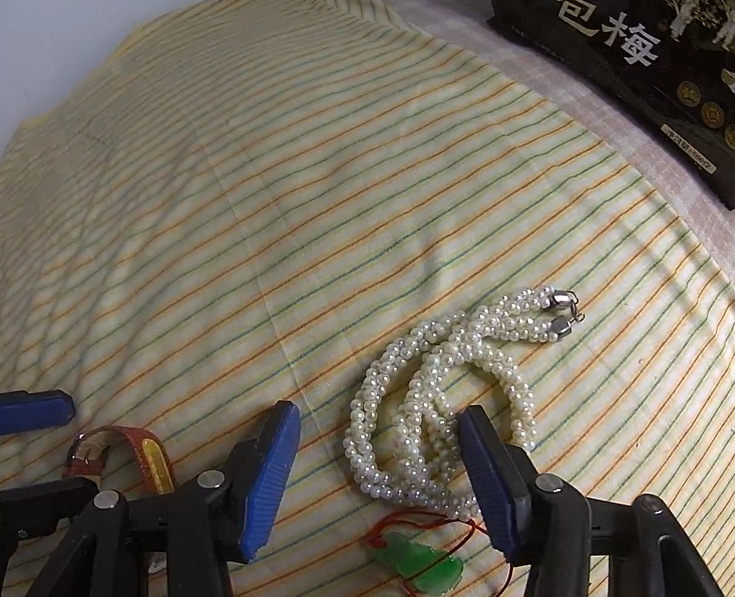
**Question:** I'd like the distance from the camera to pixel <323, 211>.
a) 21.6 cm b) 9.9 cm c) 14.6 cm
**Answer:** c

**Question:** Is the camera more than 26 cm away from pixel <76, 217>?
a) Yes b) No
**Answer:** b

**Question:** What's the z-distance of pixel <295, 108> from the camera?
a) 28.0 cm b) 6.2 cm c) 10.3 cm d) 17.0 cm
**Answer:** d

